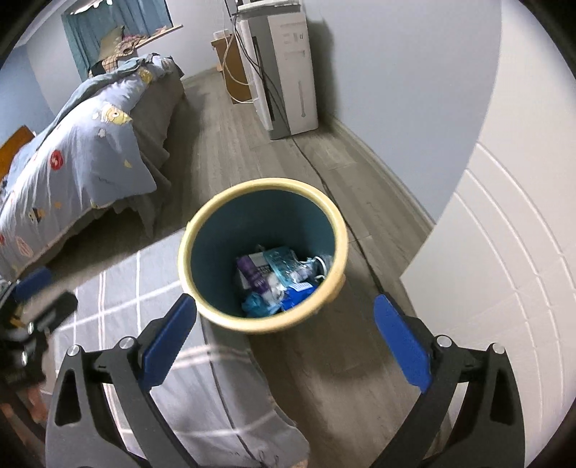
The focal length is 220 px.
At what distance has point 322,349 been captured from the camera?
1.483 feet

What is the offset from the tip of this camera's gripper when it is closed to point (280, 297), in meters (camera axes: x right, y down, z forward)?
(-0.010, 0.088, 0.311)

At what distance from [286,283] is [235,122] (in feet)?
3.43

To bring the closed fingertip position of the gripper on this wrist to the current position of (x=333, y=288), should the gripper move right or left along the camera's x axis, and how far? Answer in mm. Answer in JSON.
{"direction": "right", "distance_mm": 58}

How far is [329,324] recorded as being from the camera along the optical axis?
0.48m

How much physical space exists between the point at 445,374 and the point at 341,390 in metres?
0.46

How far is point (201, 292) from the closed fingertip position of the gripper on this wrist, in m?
0.23

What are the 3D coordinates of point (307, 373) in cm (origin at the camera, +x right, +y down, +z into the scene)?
(5.0, 30.6, 42.5)

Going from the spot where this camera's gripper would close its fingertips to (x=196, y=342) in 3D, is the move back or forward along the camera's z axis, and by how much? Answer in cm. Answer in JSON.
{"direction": "forward", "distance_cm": 14.3}

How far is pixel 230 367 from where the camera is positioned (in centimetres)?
27.0

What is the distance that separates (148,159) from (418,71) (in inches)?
37.19

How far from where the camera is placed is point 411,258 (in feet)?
1.74

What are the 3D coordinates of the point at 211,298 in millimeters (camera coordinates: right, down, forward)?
(-122, 102, 341)

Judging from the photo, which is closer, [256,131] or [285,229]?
[285,229]

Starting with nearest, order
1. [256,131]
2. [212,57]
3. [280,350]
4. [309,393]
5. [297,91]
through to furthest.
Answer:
[309,393] < [280,350] < [297,91] < [256,131] < [212,57]

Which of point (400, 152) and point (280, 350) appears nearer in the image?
point (280, 350)

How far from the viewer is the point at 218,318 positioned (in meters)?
0.26

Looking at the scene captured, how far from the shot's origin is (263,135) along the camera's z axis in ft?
3.22

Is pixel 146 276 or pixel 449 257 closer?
pixel 449 257

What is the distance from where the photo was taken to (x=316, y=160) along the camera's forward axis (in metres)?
0.81

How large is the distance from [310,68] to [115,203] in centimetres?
90.2

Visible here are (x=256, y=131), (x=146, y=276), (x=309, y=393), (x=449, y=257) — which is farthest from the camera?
(x=256, y=131)

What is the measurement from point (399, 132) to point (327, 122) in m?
0.48

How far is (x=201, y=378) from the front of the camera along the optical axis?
242 millimetres

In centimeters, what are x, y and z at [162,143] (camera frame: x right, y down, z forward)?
(-62.4, -46.8, 92.5)

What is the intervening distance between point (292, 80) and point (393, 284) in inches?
31.93

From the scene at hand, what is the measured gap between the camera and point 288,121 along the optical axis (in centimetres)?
87.6
